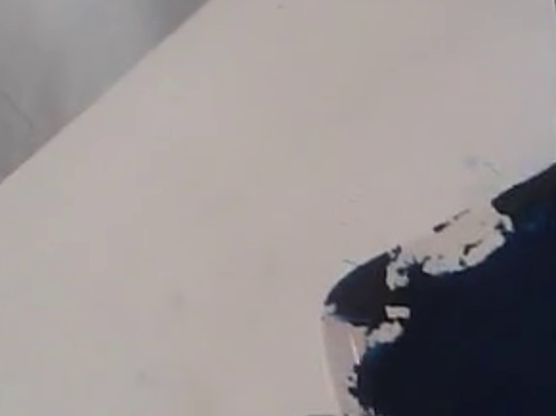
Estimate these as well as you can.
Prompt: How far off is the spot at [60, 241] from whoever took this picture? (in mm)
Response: About 634 mm from the camera.

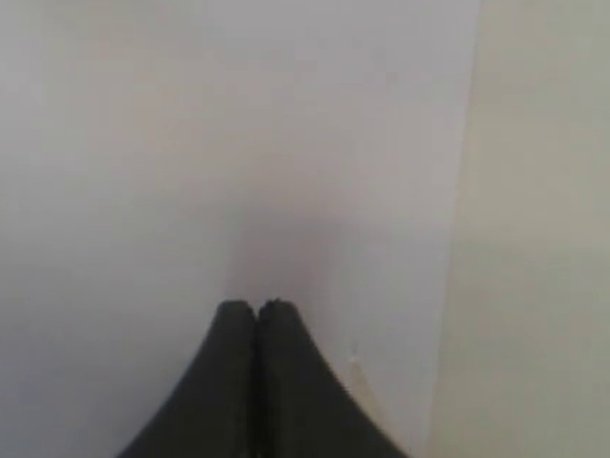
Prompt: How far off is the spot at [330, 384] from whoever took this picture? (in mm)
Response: About 92 mm from the camera.

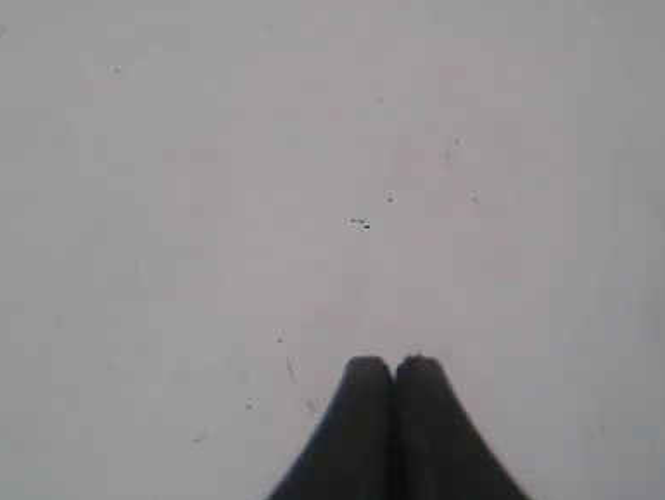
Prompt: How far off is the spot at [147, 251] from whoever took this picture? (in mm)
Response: About 337 mm from the camera.

